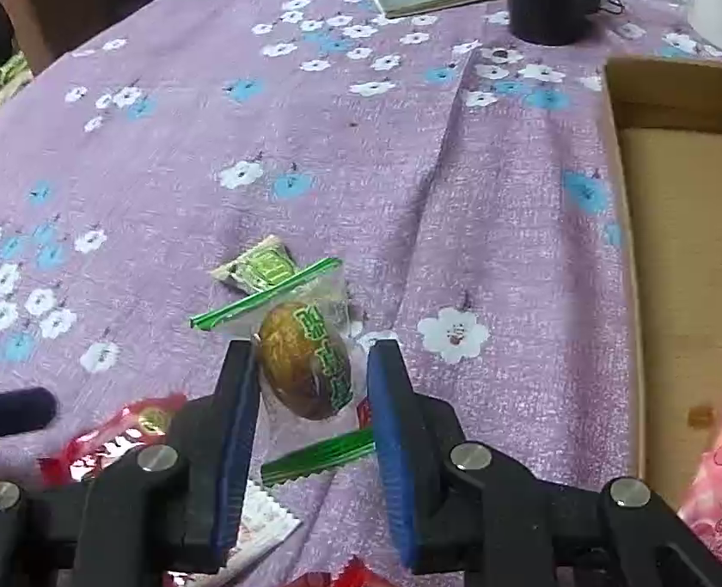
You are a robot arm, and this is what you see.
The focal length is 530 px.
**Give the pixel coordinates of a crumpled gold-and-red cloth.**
I can't answer that: there isn't a crumpled gold-and-red cloth in the photo.

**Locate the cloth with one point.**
column 164, row 154

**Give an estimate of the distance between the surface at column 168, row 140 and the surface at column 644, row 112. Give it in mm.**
Roughly 282 millimetres.

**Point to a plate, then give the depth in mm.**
This image doesn't seem to have a plate in it.

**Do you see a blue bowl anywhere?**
No.

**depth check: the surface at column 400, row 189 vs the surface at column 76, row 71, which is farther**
The surface at column 76, row 71.

